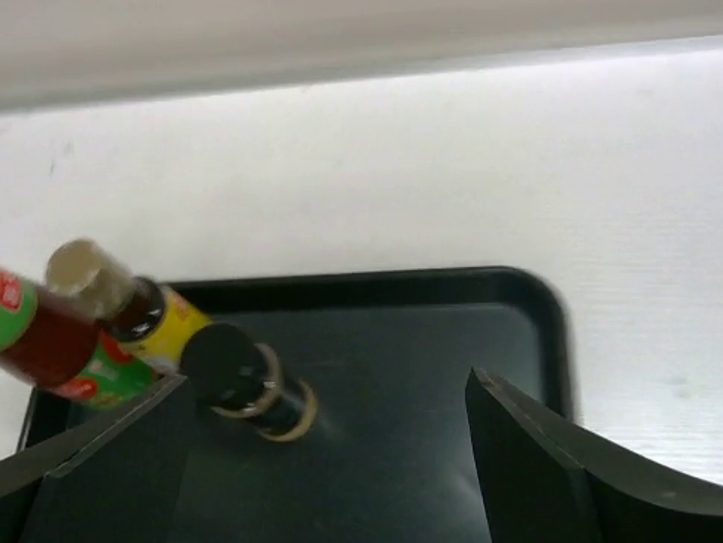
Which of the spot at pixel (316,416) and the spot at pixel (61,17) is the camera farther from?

The spot at pixel (61,17).

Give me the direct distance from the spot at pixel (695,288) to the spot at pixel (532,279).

9.8 cm.

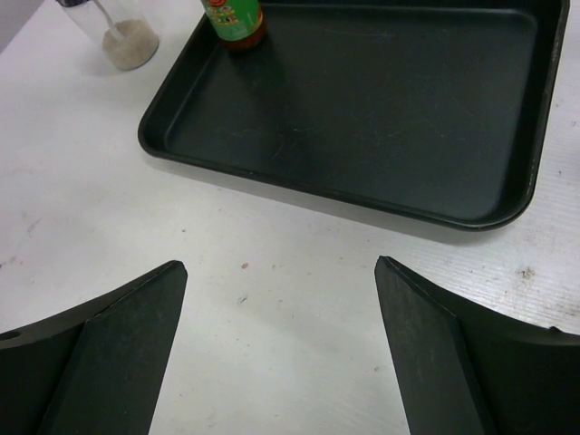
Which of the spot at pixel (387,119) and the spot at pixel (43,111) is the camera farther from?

The spot at pixel (43,111).

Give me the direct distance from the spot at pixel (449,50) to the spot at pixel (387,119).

8.8 cm.

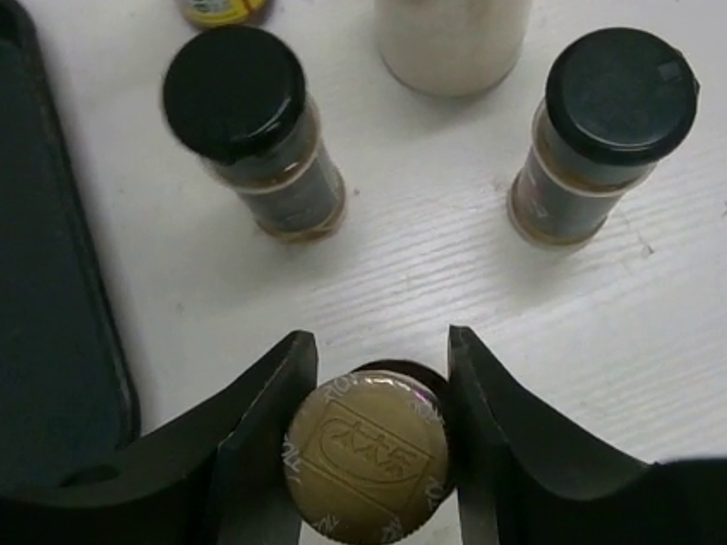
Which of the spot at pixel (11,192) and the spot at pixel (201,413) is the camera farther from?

The spot at pixel (11,192).

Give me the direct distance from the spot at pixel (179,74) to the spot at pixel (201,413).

12.3 cm.

